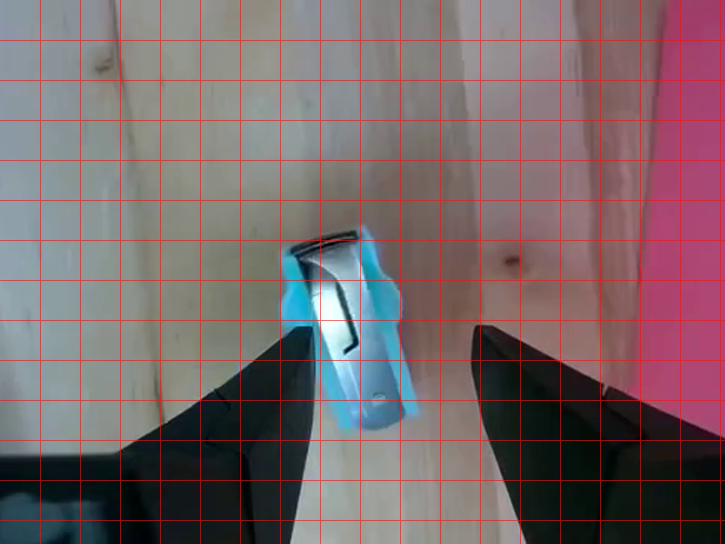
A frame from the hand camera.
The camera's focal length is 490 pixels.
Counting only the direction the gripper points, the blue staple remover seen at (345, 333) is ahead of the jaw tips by 1.6 cm.
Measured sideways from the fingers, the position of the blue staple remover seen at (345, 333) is 1.4 cm to the left.
